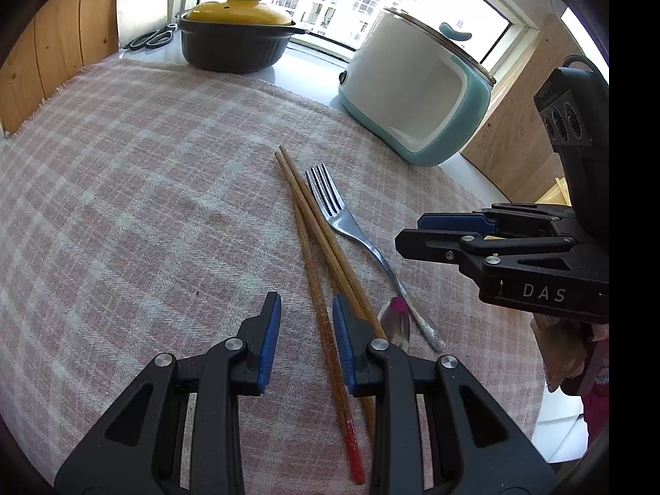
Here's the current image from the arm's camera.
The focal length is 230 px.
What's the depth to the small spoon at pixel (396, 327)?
5.4 inches

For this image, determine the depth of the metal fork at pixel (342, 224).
6.8 inches

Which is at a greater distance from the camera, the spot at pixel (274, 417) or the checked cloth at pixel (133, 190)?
The checked cloth at pixel (133, 190)

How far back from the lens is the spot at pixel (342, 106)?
10.4 inches

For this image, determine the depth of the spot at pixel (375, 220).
7.4 inches

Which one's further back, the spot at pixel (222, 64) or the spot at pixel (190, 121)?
The spot at pixel (222, 64)

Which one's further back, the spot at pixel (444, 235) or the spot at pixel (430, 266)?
The spot at pixel (430, 266)

